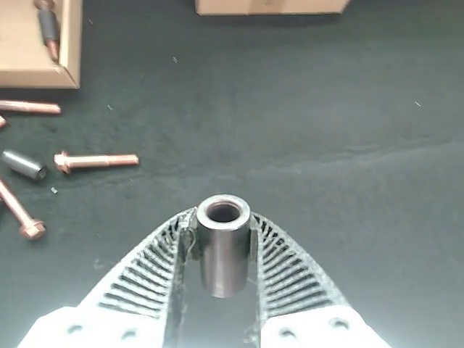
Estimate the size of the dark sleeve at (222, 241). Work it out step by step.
True size ≈ 4.4 cm
Edges: (220, 297), (225, 194)
Size in the image = √((225 − 220)² + (297 − 194)²) = 103 px
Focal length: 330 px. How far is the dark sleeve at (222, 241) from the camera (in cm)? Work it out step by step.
Distance from the camera = focal length × true size ÷ size in the image = 330 × 4.4 ÷ 103 = 14.1 cm
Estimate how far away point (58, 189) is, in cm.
32.2
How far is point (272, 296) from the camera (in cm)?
9.1
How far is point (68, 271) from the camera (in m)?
0.304
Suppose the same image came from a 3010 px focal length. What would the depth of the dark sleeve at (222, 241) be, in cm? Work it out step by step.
Distance from the camera = focal length × true size ÷ size in the image = 3010 × 4.4 ÷ 103 = 128.6 cm
